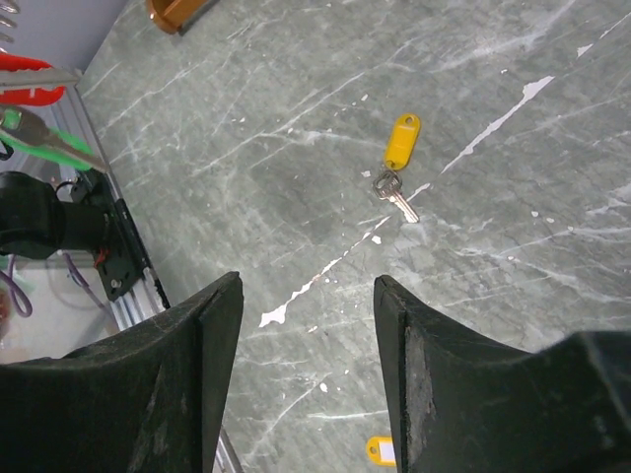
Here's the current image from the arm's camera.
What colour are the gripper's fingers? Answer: Black
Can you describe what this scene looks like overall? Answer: Two dark gripper fingers reach in from the bottom over a grey, marble-patterned surface with pale veins. A key with a plastic tag lies near the middle, and part of another tag shows at the bottom edge. Along the left side there is a metal edge with some black equipment, cables and red and green items.
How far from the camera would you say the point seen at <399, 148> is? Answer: 12.8 in.
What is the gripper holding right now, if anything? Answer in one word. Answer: Nothing
